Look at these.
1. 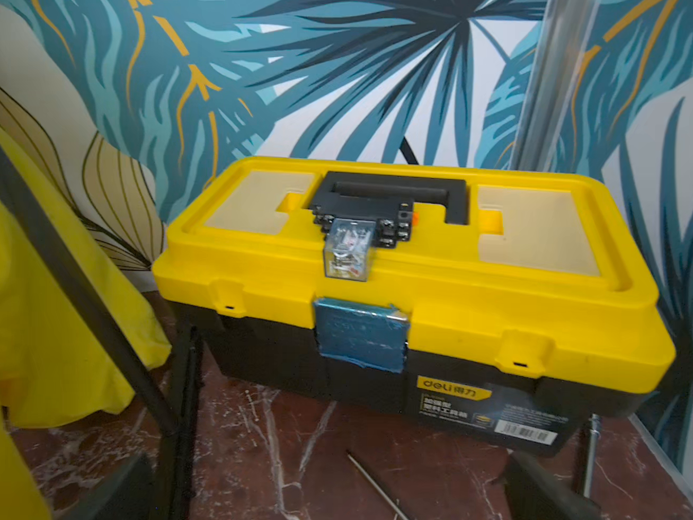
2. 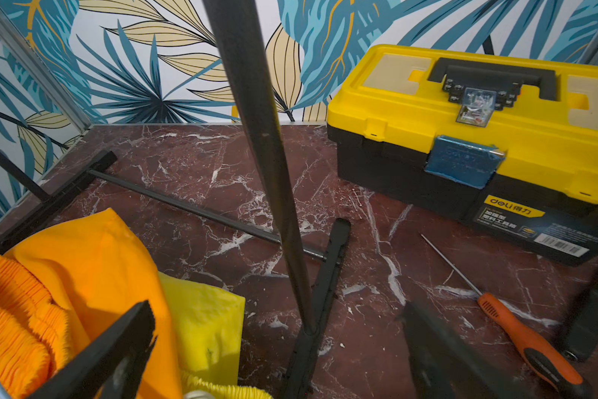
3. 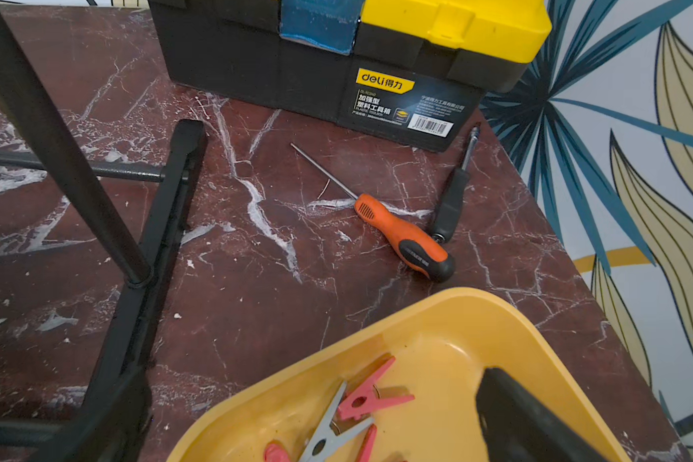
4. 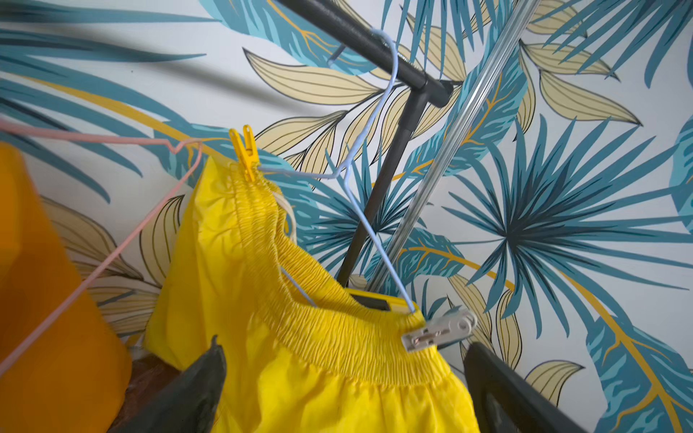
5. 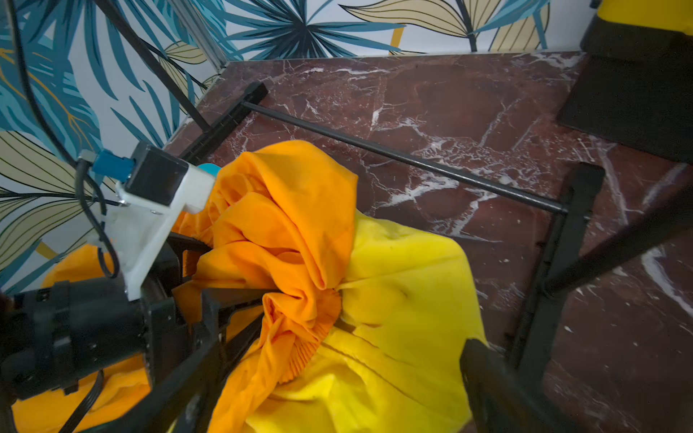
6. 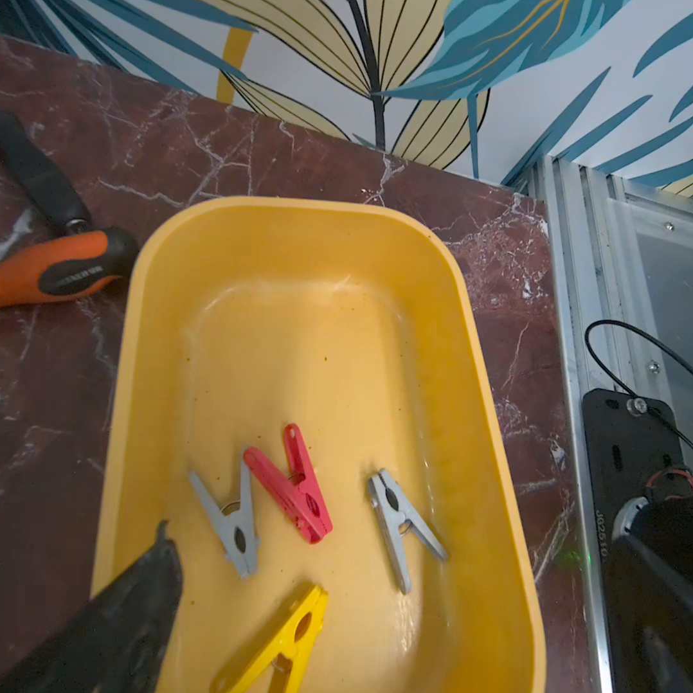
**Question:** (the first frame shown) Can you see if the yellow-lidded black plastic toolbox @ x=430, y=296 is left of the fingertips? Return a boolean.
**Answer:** false

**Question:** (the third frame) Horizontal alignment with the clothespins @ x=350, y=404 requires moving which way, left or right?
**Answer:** right

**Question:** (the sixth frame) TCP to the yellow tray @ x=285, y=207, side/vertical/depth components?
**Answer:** left by 58 millimetres, then up by 29 millimetres, then forward by 169 millimetres

